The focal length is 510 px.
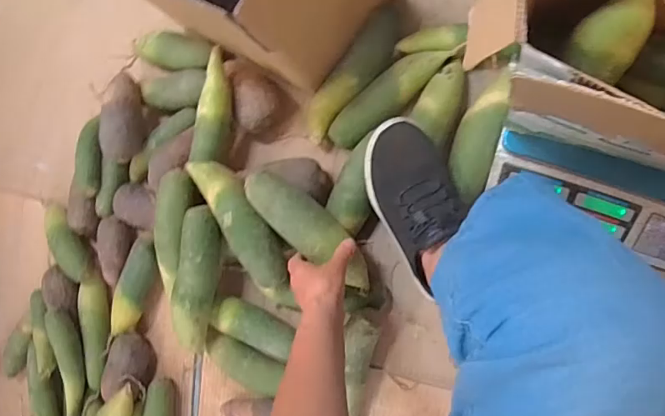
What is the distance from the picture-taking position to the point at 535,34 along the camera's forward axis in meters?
0.468

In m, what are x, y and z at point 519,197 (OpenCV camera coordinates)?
(0.155, -0.010, 0.409)

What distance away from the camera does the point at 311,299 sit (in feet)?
1.748

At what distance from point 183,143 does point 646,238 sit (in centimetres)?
67.5

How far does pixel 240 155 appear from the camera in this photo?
2.612ft

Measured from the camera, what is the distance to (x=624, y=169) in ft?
1.714

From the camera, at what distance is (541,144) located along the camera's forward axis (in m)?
0.554

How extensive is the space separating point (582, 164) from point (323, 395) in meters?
0.389

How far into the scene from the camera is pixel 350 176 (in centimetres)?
66.3

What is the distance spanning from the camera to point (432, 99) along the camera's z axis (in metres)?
0.659

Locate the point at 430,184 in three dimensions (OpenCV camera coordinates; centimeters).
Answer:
(11.4, -2.7, 59.6)

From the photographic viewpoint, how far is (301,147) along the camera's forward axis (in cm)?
77.1

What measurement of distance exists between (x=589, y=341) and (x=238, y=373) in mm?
598

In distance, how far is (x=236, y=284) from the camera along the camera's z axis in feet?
2.483

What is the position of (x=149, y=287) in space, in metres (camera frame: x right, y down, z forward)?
(-0.302, 0.111, 0.790)
